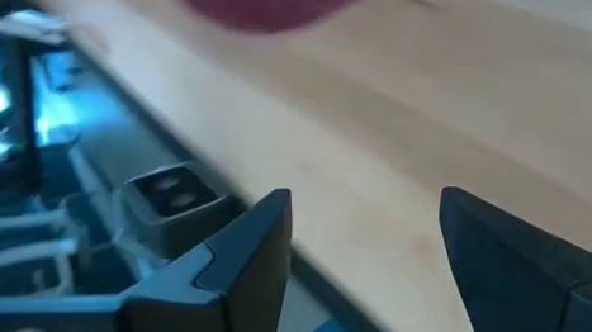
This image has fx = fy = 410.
How far is pixel (254,222) from me, looking through this camera? Give it in mm.
84 millimeters

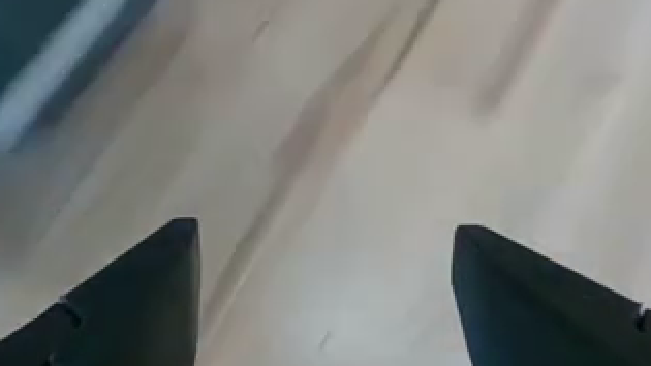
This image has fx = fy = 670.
How far is pixel (561,83) from me, looking through this camera? Give it in mm.
275 millimeters

